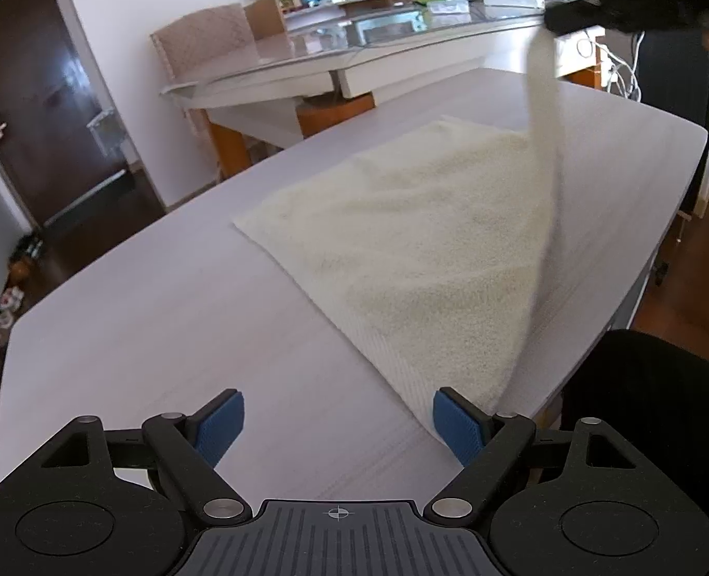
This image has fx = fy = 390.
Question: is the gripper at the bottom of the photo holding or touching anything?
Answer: its jaws are open and not holding anything, though the right blue pad is right by the cloth's near corner and may be touching it.

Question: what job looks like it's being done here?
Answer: folding or spreading a towel

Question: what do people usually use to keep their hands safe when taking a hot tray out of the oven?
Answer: oven mitts

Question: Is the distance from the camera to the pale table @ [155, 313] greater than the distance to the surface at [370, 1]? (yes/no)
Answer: no

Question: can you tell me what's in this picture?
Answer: a cream towel lies on a pale table with one corner lifted by something dark and blurry, while an open black gripper with blue pads sits in front and another table stands behind.

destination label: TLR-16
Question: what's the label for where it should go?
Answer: TLR-16

